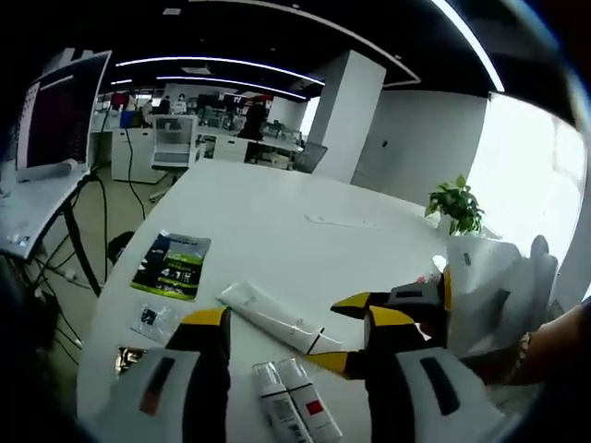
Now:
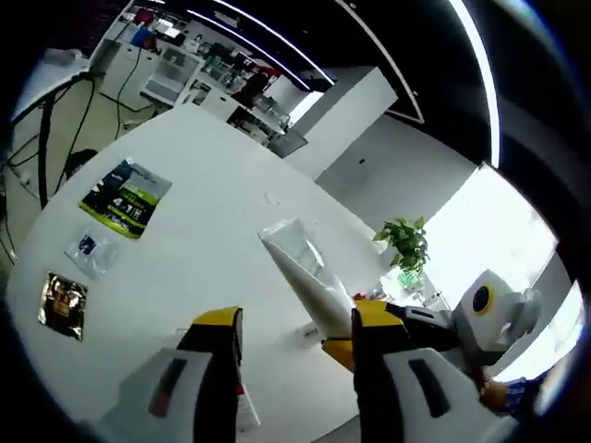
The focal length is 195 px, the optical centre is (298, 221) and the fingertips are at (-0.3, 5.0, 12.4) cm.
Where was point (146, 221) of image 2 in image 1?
[197, 281]
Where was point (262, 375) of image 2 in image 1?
[339, 388]
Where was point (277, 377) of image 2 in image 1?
[352, 388]
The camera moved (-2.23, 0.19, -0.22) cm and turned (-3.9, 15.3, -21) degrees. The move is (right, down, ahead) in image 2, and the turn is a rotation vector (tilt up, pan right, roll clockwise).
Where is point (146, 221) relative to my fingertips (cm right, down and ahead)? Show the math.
Match in image 1: (197, 281)
Lens distortion: too large to triangulate
Depth by eye ≈ 22.0 cm
Right of the camera ≈ -22.2 cm
Down from the camera ≈ 0.0 cm
From the fingertips = (right, down, depth) - fingertips = (-22.2, 0.0, 22.0) - (-0.3, 5.0, 12.4) = (-21.9, -5.0, 9.6) cm
Is that point where the fingertips would close? no
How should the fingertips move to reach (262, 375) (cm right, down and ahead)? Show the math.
Match in image 1: (339, 388)
Lens distortion: too large to triangulate
Depth by eye ≈ 18.9 cm
Right of the camera ≈ -4.6 cm
Down from the camera ≈ 19.6 cm
From the fingertips = (right, down, depth) - fingertips = (-4.6, 19.6, 18.9) - (-0.3, 5.0, 12.4) = (-4.3, 14.6, 6.5) cm
Is that point where the fingertips would close? no
